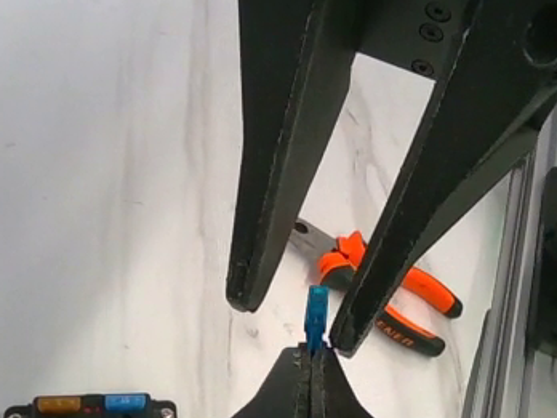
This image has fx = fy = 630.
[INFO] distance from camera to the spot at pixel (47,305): 357mm
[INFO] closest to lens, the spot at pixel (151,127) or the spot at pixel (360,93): the spot at pixel (151,127)
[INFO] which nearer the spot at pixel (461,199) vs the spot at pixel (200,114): the spot at pixel (461,199)
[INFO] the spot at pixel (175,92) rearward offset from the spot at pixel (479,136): 392mm
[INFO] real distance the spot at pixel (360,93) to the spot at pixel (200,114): 150mm
